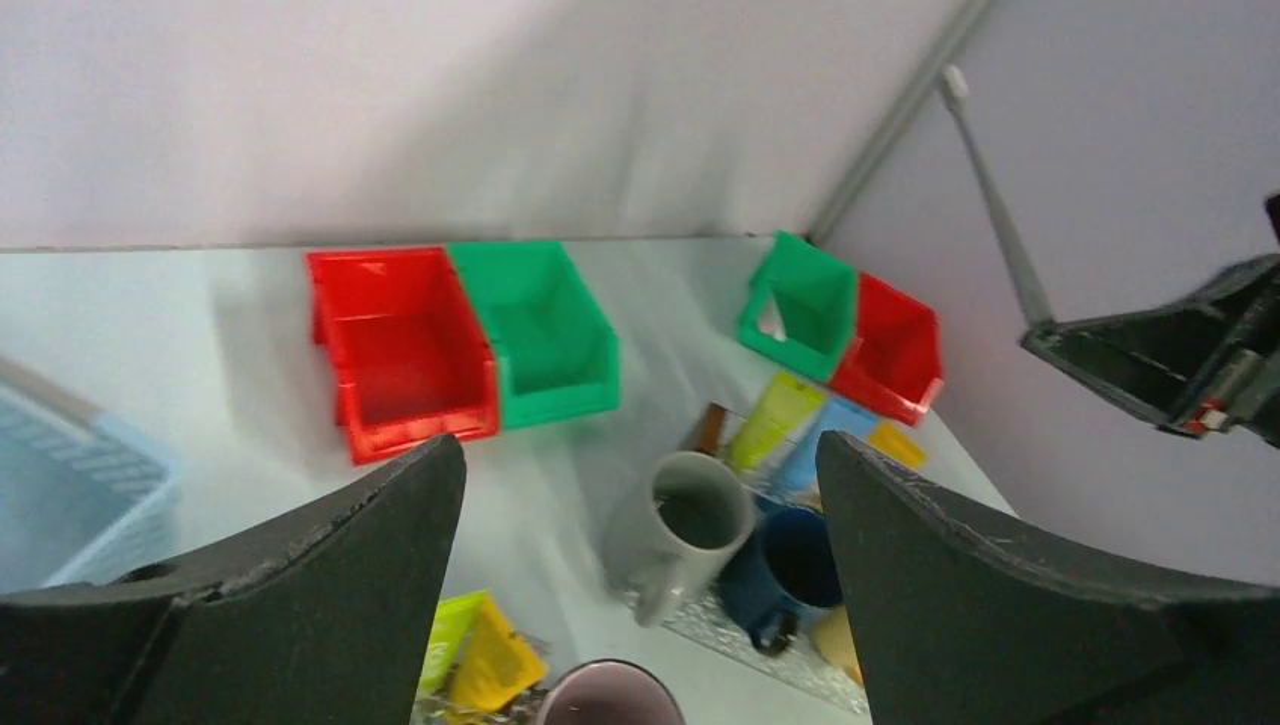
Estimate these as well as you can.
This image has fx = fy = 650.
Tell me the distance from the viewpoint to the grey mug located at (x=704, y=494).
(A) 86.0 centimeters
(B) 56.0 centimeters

B

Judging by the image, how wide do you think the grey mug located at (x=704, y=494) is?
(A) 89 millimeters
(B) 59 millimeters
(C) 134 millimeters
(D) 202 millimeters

A

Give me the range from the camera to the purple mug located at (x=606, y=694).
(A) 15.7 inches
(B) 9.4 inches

A

